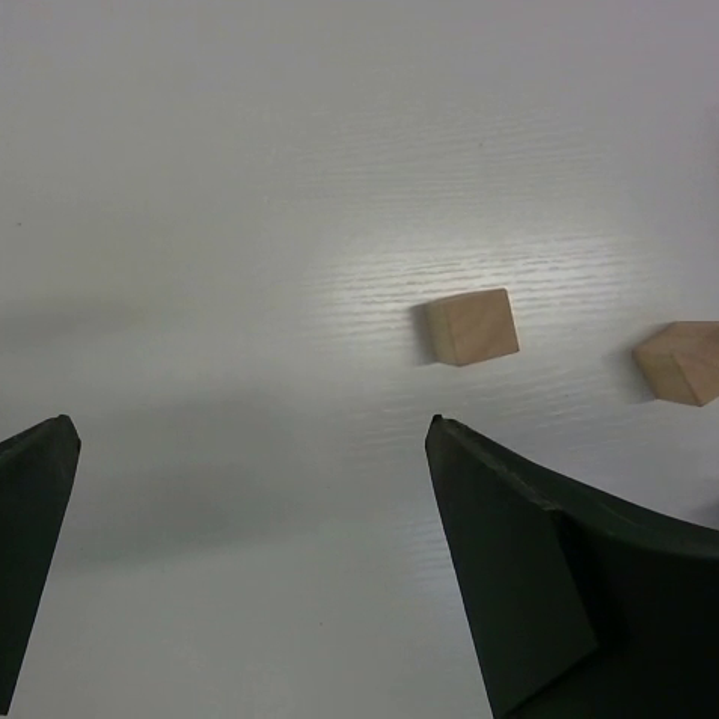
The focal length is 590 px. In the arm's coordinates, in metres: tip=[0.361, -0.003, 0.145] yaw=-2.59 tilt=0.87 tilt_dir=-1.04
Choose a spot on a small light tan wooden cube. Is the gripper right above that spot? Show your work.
Small light tan wooden cube: at (694, 361)
Spot straight below the gripper: (252, 397)
Gap right in the picture ≈ 0.202 m
Gap up in the picture ≈ 0.015 m
Picture right, in the arm's axes = (cos(yaw), sin(yaw)) = (cos(-2.59), sin(-2.59)) = (-0.852, -0.524)
Picture up, in the arm's axes = (-sin(yaw), cos(yaw)) = (0.524, -0.852)
Move = gap right × picture right + gap up × picture up = 0.202 × (-0.852, -0.524) + 0.015 × (0.524, -0.852) = (-0.164, -0.119) m
Goal = tip + move = (0.361, -0.003) + (-0.164, -0.119) = (0.197, -0.122) m
Length of the move = √((-0.164)² + (-0.119)²) = 0.203 m
Lined up (within 0.02 m)? 0.203 ≥ 0.02, so no
